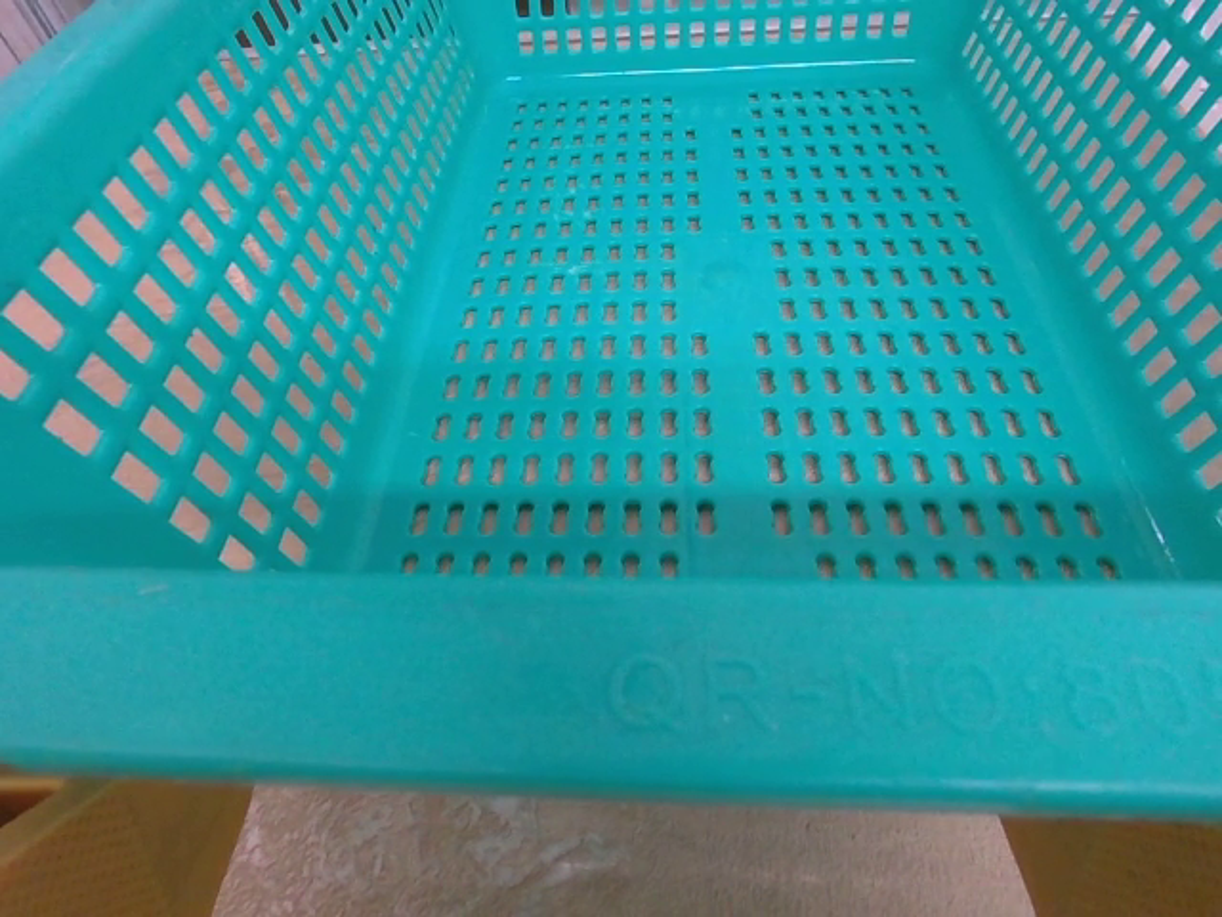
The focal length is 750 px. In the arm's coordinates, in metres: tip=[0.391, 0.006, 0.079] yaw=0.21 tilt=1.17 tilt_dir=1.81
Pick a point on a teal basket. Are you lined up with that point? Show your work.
Teal basket: at (690, 400)
Where the gripper would land if it went straight down: (609, 725)
Gap right in the image ≈ 0.019 m
Gap up in the image ≈ 0.114 m
Image right, in the arm's axes = (cos(yaw), sin(yaw)) = (cos(0.21), sin(0.21)) = (0.978, 0.208)
Image up, in the arm's axes = (-sin(yaw), cos(yaw)) = (-0.208, 0.978)
Move = gap right × image right + gap up × image up = 0.019 × (0.978, 0.208) + 0.114 × (-0.208, 0.978) = (-0.005, 0.115) m
New position = tip + move = (0.391, 0.006) + (-0.005, 0.115) = (0.386, 0.121) m
Distance to move = √((-0.005)² + 0.115²) = 0.115 m
Lined up (within 0.02 m)? 0.115 ≥ 0.02, so no
